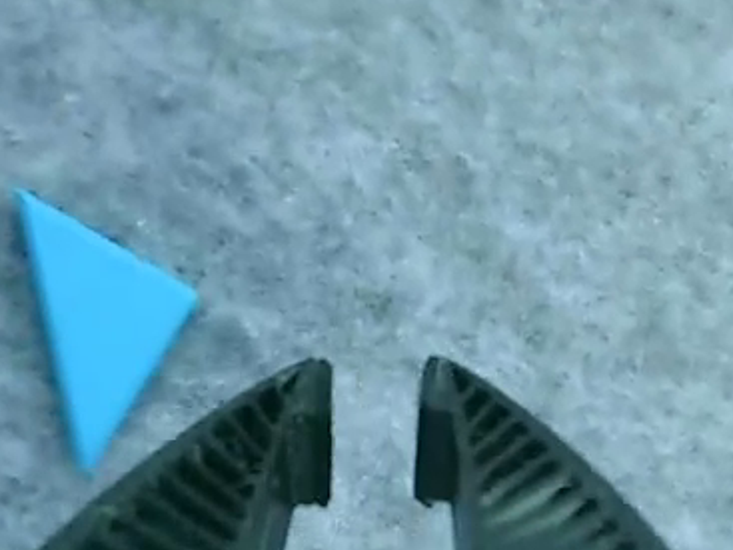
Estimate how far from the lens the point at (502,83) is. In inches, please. The depth is 6.8 inches.
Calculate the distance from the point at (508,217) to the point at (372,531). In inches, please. Just about 2.4 inches.
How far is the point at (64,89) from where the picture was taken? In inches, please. About 6.2 inches.
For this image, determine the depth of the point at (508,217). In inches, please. Approximately 6.7 inches.
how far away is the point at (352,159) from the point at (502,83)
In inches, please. 1.3 inches or so.
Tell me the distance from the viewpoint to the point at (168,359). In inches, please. Its depth is about 6.2 inches.
